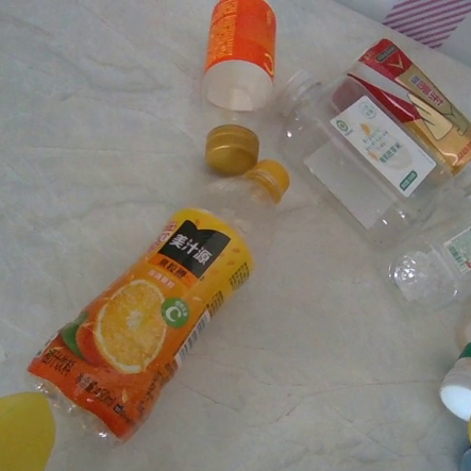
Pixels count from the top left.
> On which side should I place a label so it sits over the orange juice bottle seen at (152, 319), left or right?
left
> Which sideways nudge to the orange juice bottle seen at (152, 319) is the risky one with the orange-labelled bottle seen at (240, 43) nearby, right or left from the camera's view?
right
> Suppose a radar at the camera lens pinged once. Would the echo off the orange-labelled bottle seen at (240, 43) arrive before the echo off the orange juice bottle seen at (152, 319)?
no
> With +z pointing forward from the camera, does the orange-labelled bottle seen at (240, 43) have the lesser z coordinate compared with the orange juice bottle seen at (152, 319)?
no
